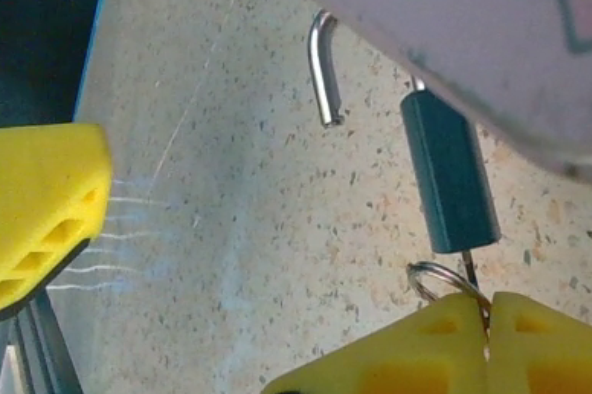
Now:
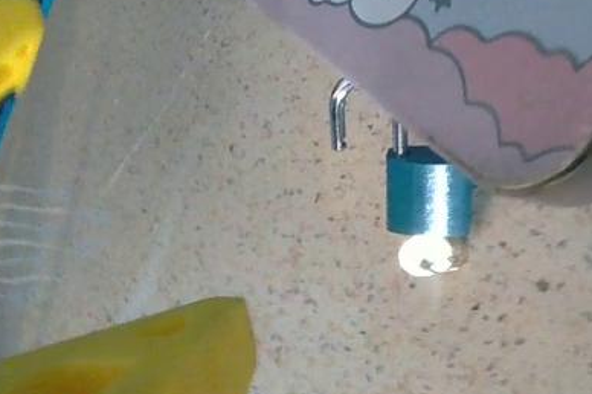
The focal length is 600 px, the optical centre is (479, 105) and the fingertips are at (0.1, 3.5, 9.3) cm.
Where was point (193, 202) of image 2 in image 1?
[229, 190]
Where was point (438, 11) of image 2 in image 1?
out of view
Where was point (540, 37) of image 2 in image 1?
out of view
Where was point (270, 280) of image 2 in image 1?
[308, 280]
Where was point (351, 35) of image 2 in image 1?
out of view
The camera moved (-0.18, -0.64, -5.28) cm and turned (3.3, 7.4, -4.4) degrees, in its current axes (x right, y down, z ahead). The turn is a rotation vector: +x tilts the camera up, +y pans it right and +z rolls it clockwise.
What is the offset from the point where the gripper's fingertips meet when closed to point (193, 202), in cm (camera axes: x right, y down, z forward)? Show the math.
Match in image 1: (229, 190)
Lens distortion: small
Without the rotation = (229, 190) rotated by (-3.3, -7.4, 4.4) degrees = (122, 208)
Disparity in x = 122 - 193 = -71 px
Pixels from centre = 122 - 479 = -357 px
Depth = (focal length * move right - pixels from centre * move ahead) / disparity = (600 * (-0.18) - (-357) * (-5.28)) / (-71) = (-108 - 1884.96) / (-71) = -1992.96 / (-71) = 28.1 cm
Right of the camera ≈ -13.5 cm
Down from the camera ≈ 4.6 cm
Offset = (right, down, depth) - fingertips = (-13.5, 4.6, 28.1) - (0.1, 3.5, 9.3) = (-13.6, 1.1, 18.8) cm
Would closing now pinch that exact spot? no
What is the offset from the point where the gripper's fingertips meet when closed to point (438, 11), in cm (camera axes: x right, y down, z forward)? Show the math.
Match in image 1: out of view, so can't triangulate
Estimated depth ≈ 10.1 cm
Right of the camera = (x - centre x) * depth / focal length = (438 - 479) * 10.1 / 600 = -0.7 cm
Down from the camera = (y - centre y) * depth / focal length = (11 - 105) * 10.1 / 600 = -1.6 cm
Offset = (right, down, depth) - fingertips = (-0.7, -1.6, 10.1) - (0.1, 3.5, 9.3) = (-0.8, -5.1, 0.8) cm
Would closing now pinch that exact spot? no
